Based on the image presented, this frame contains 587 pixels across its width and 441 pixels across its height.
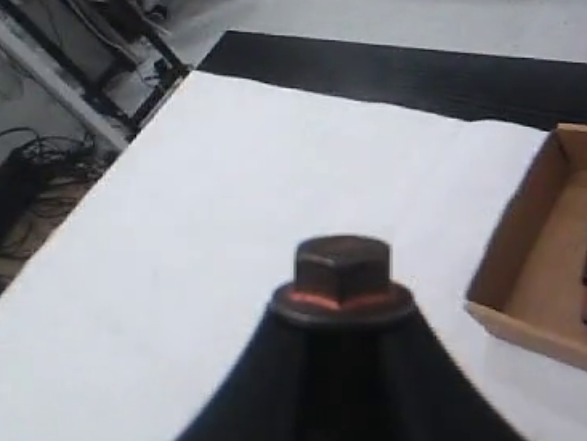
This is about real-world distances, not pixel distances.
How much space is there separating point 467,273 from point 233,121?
0.363m

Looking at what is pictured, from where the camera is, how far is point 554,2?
1722mm

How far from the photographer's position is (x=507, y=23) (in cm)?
176.5

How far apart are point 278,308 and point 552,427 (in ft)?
1.318

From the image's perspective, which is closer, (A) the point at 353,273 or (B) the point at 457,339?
(A) the point at 353,273

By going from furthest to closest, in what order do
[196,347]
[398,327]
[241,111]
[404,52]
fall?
[241,111] → [404,52] → [196,347] → [398,327]

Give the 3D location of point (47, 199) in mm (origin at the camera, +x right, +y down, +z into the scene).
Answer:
(-616, -56, 2032)

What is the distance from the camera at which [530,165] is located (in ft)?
1.759

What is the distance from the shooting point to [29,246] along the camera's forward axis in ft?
6.419

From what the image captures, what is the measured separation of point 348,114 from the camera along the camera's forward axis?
2.417 ft

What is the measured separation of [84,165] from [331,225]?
1.644 meters

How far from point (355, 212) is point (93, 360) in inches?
10.61

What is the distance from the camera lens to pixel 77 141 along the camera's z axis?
2.326 meters

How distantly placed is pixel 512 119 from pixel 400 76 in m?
0.145

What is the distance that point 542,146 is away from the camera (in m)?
0.539

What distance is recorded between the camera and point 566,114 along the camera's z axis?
0.594 metres

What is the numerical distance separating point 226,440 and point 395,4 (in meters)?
2.077

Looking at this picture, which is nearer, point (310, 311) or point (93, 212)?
point (310, 311)

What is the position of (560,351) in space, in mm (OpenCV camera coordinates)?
(158, 78, 470)

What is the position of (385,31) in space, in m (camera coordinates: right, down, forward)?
(0.239, -0.492, 2.002)

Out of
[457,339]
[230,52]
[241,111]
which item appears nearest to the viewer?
[457,339]

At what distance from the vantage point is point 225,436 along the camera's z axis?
0.082 metres
